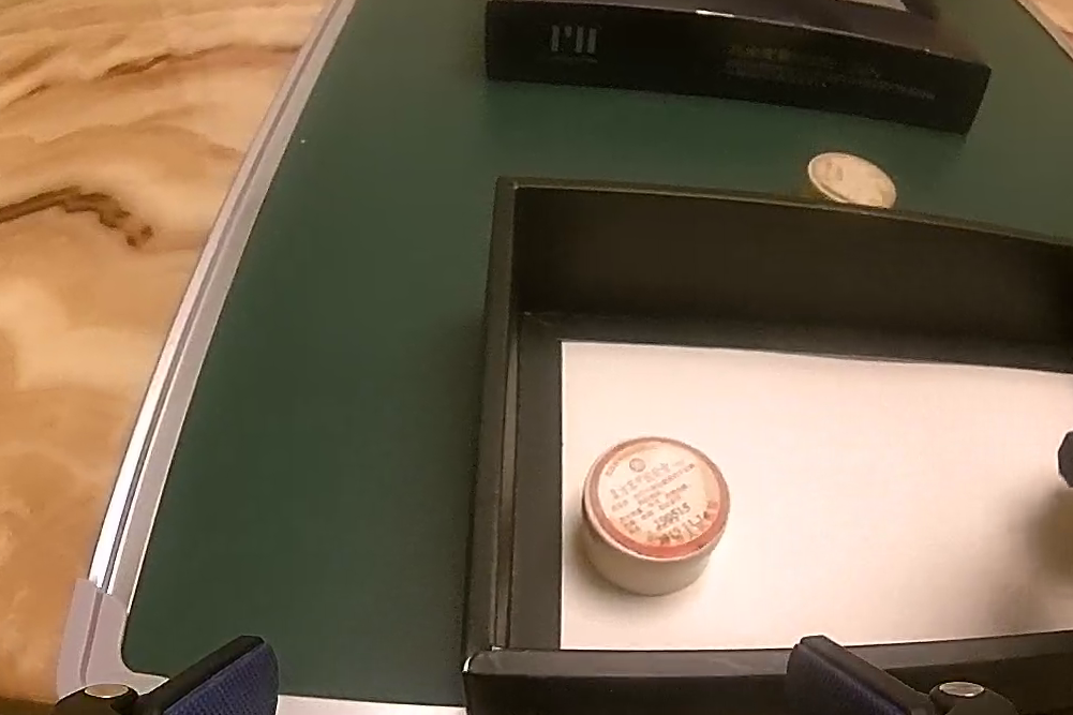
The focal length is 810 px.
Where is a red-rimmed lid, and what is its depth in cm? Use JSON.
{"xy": [655, 498], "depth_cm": 21.6}
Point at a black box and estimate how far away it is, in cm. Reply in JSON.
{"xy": [595, 0], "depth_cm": 34.6}
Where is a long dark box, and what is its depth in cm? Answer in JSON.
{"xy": [583, 262], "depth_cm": 26.6}
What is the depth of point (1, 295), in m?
0.313
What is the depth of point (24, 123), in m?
0.401
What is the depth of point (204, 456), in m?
0.251
